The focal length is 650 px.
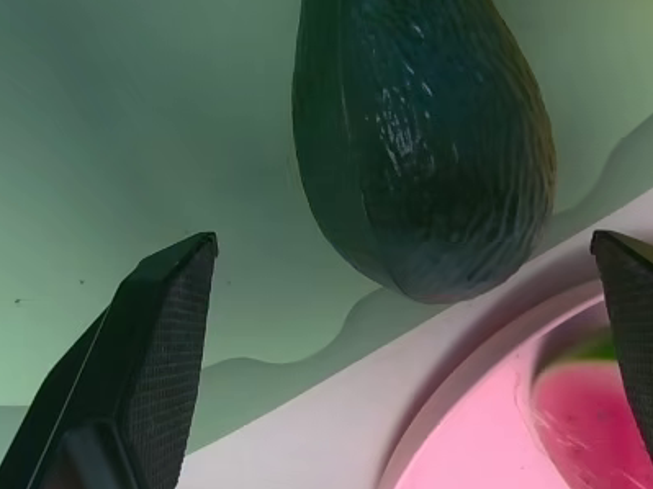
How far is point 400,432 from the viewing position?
8.92 inches

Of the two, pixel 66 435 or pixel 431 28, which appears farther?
pixel 431 28

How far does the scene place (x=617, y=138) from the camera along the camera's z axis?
20.5 cm

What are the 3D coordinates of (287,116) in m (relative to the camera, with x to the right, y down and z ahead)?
(-0.010, -0.033, 0.166)

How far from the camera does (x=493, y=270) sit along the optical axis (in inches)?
5.71

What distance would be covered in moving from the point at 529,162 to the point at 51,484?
0.353 feet

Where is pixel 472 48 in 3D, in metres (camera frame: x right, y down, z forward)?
(0.030, -0.041, 0.131)

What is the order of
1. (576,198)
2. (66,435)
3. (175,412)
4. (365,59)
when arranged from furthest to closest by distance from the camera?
(576,198) → (365,59) → (175,412) → (66,435)

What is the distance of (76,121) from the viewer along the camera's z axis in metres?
0.149

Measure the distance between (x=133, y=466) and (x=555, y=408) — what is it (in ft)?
0.590

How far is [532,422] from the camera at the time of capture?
24.0 centimetres

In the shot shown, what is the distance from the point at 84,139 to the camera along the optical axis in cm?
15.2

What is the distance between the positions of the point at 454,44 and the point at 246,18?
5.2cm

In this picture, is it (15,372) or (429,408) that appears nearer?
(15,372)

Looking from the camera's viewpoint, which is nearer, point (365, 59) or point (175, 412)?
point (175, 412)

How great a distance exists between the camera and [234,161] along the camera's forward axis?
0.166 m

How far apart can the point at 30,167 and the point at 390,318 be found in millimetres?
111

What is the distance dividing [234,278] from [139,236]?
0.029 metres

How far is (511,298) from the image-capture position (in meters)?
0.219

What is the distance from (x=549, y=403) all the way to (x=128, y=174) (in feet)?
0.536

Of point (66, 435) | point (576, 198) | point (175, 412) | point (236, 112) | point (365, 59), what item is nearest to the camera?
point (66, 435)

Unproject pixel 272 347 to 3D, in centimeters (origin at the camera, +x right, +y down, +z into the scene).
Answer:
(-1.6, 3.0, 19.4)

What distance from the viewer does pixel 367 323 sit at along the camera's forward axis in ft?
0.661
